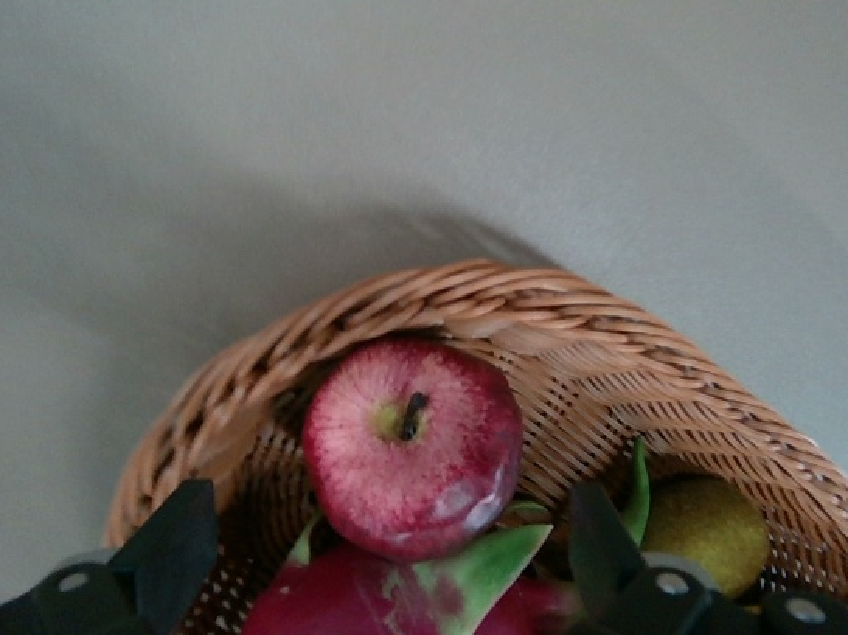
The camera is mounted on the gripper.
Starting at the apple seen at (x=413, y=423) and applying the offset to the brownish-green fruit seen at (x=702, y=522) twice, on which side of the brownish-green fruit seen at (x=702, y=522) do you land, right or left?
Right
Which side of the image has the basket seen at (x=600, y=374) in it, left or right?
Right
When the brownish-green fruit seen at (x=702, y=522) is dragged toward the photo's centre, which side of it leads, left or right?
Left
Laying a cloth over one half of the frame, left or right, which half leaves the part of the basket seen at (x=600, y=374) uncovered?
Left
